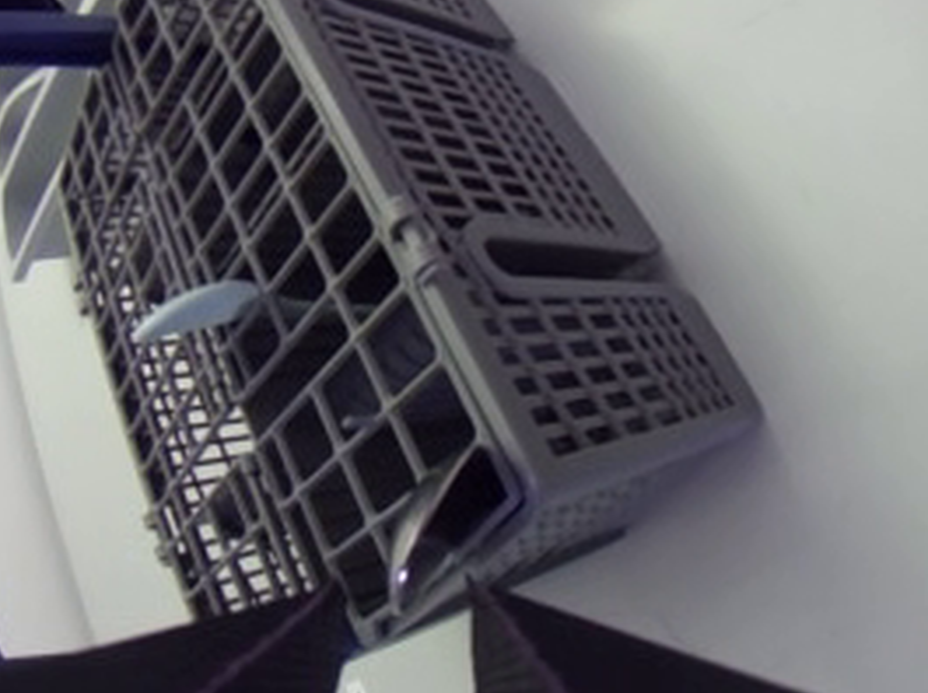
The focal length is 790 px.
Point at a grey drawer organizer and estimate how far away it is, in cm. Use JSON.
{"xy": [418, 432], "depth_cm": 16.4}
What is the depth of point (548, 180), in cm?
22.3
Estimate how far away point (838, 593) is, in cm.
21.0
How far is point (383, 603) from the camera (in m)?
0.17
